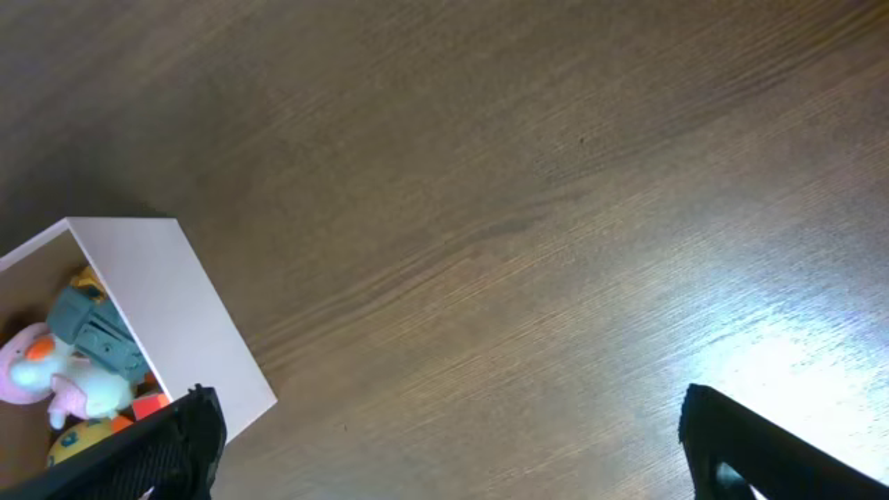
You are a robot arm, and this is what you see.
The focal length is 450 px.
does the tool need to go right to center on the pink hat at (25, 397)
Return a boolean.

false

With 5 inches more along my pointing direction, would I still be short of the pink hat at (25, 397)? Return a boolean.

true

